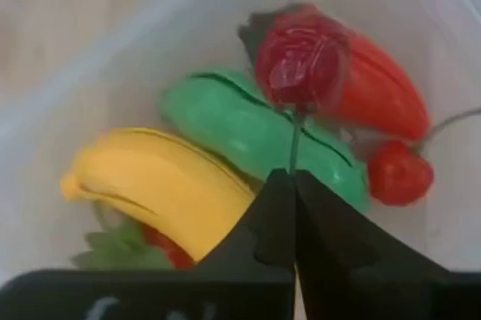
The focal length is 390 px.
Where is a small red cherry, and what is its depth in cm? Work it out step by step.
Position in the image: (399, 174)
Opposite edges: (371, 157), (422, 196)
Size in the image = √((422 − 371)² + (196 − 157)²) = 64 px
Physical size ≈ 2.4 cm
Distance from the camera = focal length × physical size ÷ size in the image = 390 × 2.4 ÷ 64 = 14.6 cm
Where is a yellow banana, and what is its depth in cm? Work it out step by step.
Position in the image: (162, 185)
Opposite edges: (141, 222), (182, 139)
Size in the image = √((182 − 141)² + (222 − 139)²) = 93 px
Physical size ≈ 3.3 cm
Distance from the camera = focal length × physical size ÷ size in the image = 390 × 3.3 ÷ 93 = 13.8 cm
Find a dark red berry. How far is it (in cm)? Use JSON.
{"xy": [303, 60], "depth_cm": 12.8}
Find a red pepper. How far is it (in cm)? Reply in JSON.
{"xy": [380, 88], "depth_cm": 13.8}
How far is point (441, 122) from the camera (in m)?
0.17
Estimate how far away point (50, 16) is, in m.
0.17
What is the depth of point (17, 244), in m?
0.17
